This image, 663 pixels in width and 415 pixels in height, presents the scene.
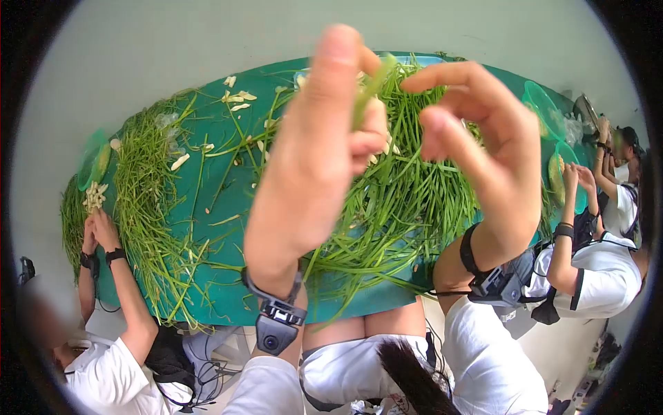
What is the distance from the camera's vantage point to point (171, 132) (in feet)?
1.31

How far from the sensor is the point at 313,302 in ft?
1.10

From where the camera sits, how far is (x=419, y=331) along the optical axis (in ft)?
1.50

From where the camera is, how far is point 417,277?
34.0 centimetres

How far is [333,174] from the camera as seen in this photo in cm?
8.1

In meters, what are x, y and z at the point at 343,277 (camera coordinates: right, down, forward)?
(0.018, 0.127, 0.347)

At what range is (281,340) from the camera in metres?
0.13

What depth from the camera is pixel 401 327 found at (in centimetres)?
45.2

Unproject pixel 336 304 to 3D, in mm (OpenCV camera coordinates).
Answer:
(6, 181, 349)

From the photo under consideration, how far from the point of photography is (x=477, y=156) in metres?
0.09

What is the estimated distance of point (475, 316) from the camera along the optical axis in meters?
0.20
